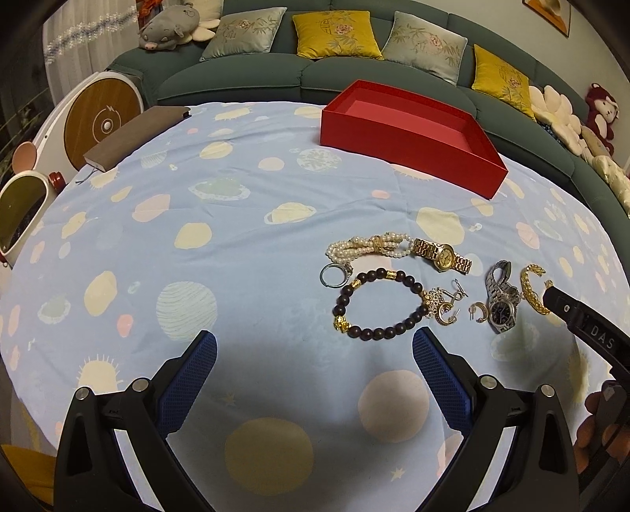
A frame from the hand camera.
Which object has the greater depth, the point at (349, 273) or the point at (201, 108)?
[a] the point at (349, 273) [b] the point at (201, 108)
b
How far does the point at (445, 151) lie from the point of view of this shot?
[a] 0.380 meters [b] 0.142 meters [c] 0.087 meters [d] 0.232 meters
d
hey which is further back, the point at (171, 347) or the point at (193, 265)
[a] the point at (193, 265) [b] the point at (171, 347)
a
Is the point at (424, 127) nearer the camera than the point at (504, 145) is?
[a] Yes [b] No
a
